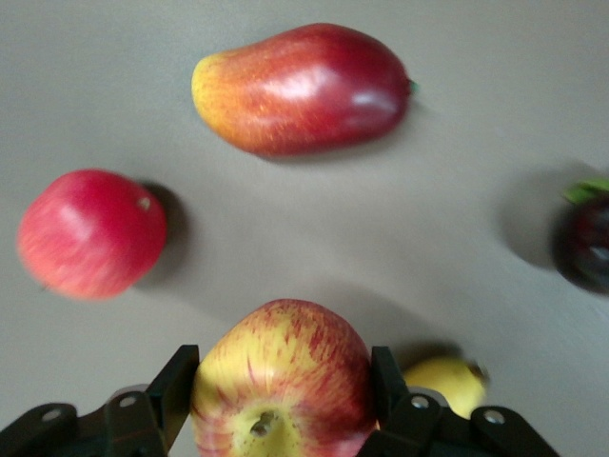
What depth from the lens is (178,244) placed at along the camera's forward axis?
26.2cm

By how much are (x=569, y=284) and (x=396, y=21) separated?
192 mm

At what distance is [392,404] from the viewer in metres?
0.12

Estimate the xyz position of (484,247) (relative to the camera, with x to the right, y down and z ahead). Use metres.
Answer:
(0.111, 0.009, 0.230)

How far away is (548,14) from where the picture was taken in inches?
8.20

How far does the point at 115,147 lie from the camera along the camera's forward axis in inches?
10.18

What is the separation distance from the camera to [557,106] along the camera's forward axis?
0.21 meters

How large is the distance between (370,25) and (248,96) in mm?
96

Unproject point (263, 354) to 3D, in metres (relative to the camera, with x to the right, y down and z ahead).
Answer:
(-0.015, 0.041, 0.123)

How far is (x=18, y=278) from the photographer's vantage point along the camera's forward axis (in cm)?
28.6

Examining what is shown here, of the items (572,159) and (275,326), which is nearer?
(275,326)

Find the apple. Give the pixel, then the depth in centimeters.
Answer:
[282,385], 11.9 centimeters

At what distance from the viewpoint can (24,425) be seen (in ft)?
0.32

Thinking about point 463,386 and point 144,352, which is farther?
point 144,352

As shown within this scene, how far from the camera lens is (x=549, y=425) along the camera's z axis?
239 mm

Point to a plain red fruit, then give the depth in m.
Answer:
[93,234], 0.196 m

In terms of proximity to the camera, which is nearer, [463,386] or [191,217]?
[463,386]

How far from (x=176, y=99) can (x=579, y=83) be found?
24.7cm

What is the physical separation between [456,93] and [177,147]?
0.18 metres
